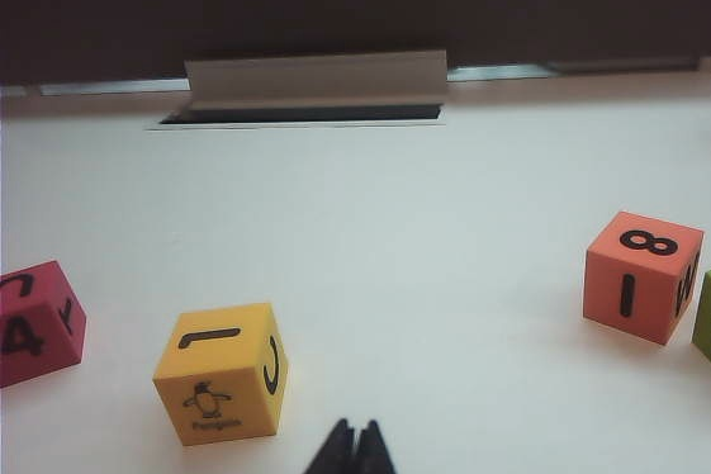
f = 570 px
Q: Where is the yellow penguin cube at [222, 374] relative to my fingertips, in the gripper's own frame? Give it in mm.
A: The gripper should go 87 mm to the left, 130 mm down and 137 mm forward.
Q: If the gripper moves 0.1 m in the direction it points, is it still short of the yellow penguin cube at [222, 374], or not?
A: yes
